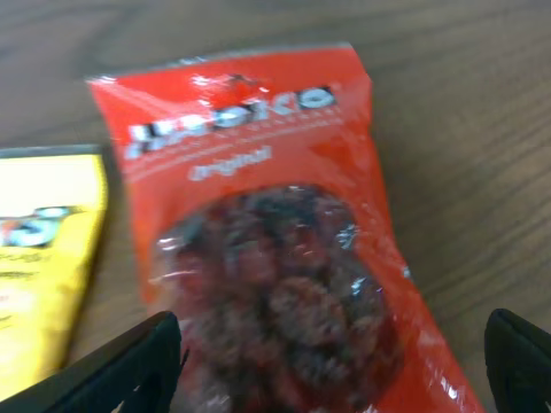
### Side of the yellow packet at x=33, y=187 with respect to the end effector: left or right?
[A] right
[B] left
B

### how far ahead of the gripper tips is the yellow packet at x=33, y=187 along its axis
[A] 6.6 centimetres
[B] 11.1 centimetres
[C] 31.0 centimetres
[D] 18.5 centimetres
A

